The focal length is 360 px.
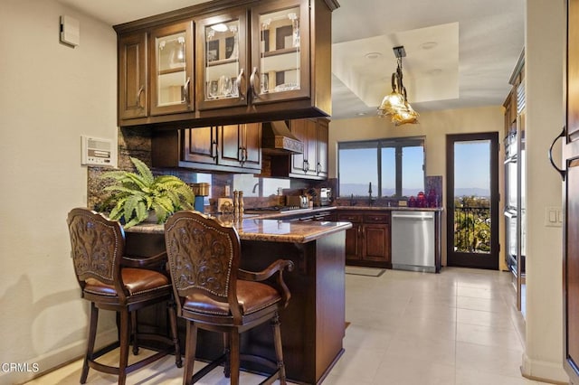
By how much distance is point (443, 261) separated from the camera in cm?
575

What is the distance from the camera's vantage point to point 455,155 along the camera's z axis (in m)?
5.79

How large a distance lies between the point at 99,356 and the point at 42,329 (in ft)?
1.32

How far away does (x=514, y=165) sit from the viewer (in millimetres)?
4004

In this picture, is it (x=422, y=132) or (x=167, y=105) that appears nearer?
(x=167, y=105)

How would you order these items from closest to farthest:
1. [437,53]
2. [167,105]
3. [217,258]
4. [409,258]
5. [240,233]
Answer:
[217,258] → [240,233] → [167,105] → [437,53] → [409,258]

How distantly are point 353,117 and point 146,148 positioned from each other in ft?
13.3

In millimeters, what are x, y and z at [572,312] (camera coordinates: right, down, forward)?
(872, 370, 1122)

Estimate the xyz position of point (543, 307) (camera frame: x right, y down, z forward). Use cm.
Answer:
(161, 73, 230)

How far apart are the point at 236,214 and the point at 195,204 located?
0.49 metres

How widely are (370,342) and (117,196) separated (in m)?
2.21

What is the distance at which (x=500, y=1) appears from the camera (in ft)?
7.89

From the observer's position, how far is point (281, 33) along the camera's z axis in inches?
91.4

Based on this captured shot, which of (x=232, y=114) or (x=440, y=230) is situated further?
(x=440, y=230)

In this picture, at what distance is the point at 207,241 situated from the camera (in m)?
1.69

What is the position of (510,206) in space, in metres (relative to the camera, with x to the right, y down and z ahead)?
(2.66, 0.17, 4.37)

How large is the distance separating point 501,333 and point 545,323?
2.67ft

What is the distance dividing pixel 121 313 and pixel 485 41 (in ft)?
11.6

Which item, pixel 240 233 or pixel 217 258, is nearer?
pixel 217 258

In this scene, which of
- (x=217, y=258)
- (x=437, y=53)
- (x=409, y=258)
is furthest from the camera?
(x=409, y=258)

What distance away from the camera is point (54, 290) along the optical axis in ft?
8.10

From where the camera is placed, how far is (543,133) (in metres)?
2.31

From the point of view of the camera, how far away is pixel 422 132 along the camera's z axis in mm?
5883
